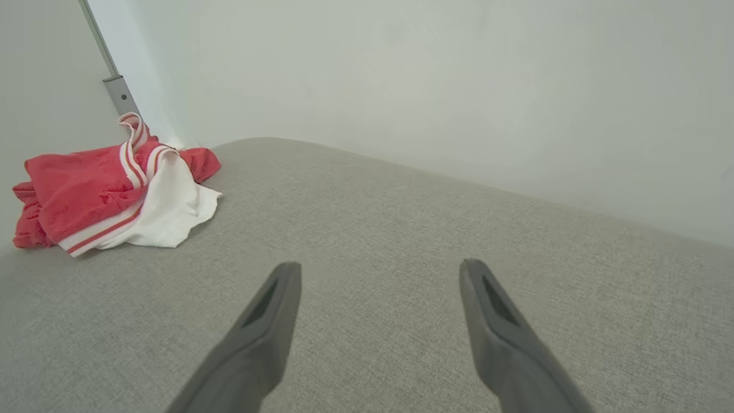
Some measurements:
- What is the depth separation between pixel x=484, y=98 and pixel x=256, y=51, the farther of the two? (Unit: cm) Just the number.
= 25.0
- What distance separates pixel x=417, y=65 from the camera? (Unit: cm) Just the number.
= 55.0
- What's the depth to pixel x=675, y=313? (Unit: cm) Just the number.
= 20.9
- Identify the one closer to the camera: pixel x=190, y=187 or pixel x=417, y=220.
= pixel x=417, y=220
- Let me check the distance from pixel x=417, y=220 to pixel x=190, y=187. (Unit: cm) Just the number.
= 22.9
